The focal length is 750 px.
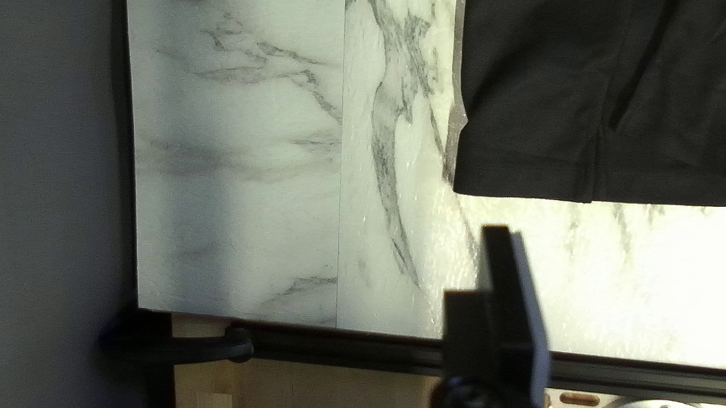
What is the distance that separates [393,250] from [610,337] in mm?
169

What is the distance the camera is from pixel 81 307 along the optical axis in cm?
54.3

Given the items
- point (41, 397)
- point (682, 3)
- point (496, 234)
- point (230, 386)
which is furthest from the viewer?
point (230, 386)

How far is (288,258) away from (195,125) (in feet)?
0.384

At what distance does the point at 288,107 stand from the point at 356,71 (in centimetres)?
5.5

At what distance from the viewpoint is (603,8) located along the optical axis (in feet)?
1.552

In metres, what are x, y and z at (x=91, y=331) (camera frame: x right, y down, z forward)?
(-0.196, 0.093, 0.555)

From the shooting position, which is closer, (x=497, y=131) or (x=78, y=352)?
(x=497, y=131)

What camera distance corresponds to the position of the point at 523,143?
492 millimetres

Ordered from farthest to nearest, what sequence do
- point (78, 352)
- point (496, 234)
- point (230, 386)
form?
point (230, 386) → point (78, 352) → point (496, 234)

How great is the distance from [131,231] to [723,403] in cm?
45.7

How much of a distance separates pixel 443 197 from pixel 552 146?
84 mm

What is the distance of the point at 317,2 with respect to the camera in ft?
1.709

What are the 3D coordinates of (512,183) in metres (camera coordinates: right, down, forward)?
(0.100, -0.013, 0.498)

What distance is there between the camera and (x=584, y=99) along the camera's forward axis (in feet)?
1.587

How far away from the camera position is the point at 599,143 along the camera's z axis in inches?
19.23

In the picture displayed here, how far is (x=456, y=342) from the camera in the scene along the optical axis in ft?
0.390

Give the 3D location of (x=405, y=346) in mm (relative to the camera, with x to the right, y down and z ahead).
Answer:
(32, 106, 551)

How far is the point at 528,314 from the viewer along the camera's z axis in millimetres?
112

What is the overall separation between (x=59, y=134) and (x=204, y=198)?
106 mm

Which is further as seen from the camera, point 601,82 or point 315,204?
point 315,204

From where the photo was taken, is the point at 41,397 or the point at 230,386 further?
the point at 230,386

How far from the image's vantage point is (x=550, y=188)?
49.7 centimetres
